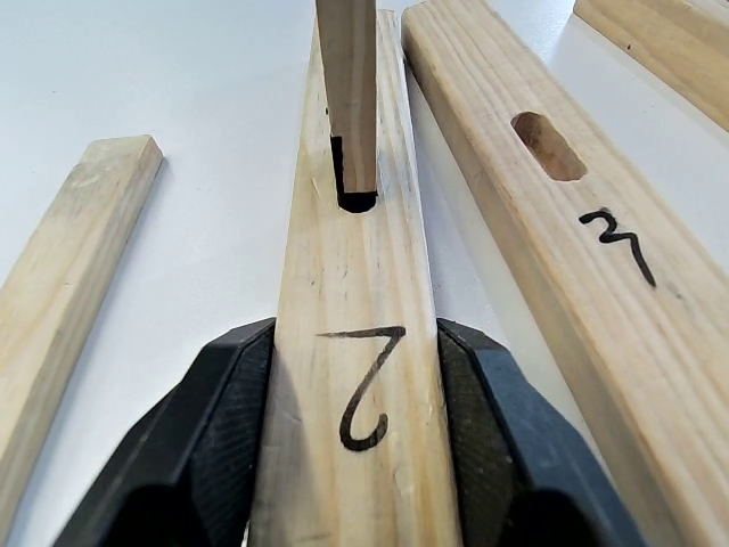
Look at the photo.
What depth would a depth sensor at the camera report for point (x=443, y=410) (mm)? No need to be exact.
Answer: 76 millimetres
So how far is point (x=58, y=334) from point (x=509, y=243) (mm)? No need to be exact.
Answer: 130 millimetres
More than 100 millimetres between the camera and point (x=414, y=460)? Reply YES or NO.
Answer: NO
